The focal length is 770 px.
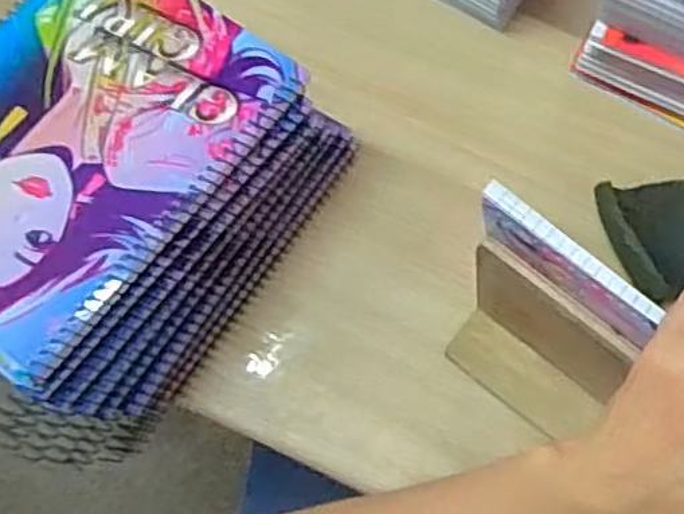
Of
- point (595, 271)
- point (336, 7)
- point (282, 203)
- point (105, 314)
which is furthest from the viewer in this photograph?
point (336, 7)

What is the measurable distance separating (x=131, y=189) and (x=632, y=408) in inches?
10.65

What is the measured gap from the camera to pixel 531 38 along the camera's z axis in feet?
1.697

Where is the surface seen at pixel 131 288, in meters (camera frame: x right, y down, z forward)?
(-0.098, 0.016, 0.410)

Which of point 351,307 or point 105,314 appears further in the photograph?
point 351,307

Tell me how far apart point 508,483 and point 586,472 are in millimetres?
33

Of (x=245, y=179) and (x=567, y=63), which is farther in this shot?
(x=567, y=63)

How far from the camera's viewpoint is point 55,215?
1.373 ft

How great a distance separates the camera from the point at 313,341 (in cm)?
47.1

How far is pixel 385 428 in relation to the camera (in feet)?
1.486

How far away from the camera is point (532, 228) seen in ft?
0.997

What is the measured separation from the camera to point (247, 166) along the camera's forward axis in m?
0.423

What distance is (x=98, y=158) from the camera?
42.7 centimetres

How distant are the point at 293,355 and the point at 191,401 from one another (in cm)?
6.1

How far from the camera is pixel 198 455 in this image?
1.429 meters

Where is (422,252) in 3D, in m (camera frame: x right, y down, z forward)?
(0.051, -0.003, 0.469)

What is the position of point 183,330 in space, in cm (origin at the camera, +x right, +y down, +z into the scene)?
(-8.1, 4.0, 44.7)

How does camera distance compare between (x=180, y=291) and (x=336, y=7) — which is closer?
(x=180, y=291)

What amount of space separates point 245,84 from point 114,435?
194 millimetres

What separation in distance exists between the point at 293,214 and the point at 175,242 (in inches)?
3.32

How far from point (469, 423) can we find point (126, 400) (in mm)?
183

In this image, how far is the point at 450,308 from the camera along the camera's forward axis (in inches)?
18.12

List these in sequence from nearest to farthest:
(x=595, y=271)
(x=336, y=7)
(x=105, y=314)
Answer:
(x=595, y=271) < (x=105, y=314) < (x=336, y=7)
